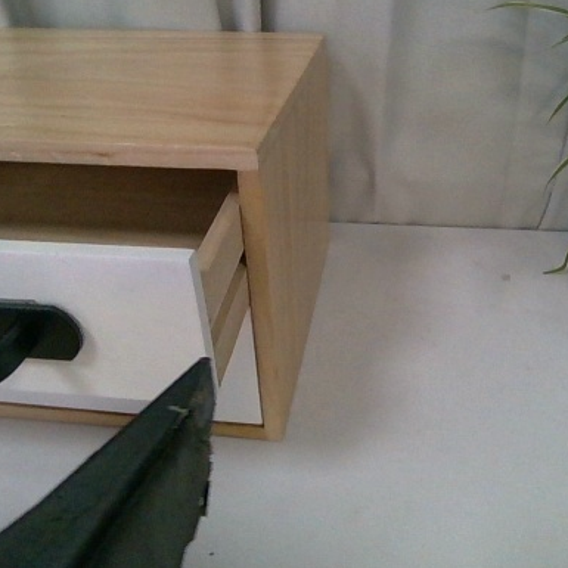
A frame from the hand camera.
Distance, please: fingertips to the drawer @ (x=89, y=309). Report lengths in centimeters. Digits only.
17.8
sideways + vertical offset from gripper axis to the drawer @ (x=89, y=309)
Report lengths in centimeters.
left 11.1; down 7.5
